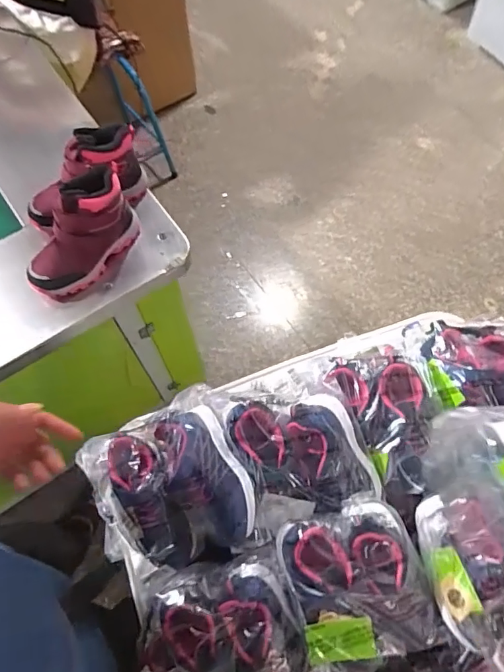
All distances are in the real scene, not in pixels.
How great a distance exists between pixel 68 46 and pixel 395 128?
4.241 ft

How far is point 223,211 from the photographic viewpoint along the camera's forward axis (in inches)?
71.11

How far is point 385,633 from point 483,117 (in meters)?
2.108

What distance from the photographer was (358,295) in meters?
1.651

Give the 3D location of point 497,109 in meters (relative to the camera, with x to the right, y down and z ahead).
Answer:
(1.035, -0.939, 2.011)

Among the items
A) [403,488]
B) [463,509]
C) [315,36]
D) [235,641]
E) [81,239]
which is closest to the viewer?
[235,641]

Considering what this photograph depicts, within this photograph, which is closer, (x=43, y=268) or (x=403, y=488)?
(x=403, y=488)

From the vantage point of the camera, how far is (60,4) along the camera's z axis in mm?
1176

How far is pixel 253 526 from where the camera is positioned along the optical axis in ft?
1.815

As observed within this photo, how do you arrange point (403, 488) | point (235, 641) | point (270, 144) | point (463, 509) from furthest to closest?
point (270, 144)
point (403, 488)
point (463, 509)
point (235, 641)

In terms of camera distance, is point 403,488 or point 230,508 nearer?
point 230,508

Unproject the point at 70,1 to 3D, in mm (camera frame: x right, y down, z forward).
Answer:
(-420, -766, 1176)

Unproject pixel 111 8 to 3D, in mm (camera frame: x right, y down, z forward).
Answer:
(-405, -936, 1459)

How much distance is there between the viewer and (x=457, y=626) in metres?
0.529

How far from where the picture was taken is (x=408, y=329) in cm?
83.9

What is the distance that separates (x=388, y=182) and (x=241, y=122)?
63.8 cm

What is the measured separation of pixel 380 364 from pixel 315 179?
135.4cm

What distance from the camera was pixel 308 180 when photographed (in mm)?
1840

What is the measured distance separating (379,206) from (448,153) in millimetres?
410

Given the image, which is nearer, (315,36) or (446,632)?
(446,632)

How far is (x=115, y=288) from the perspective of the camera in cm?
86.2

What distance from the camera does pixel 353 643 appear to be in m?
0.497

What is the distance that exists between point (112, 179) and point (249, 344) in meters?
0.874
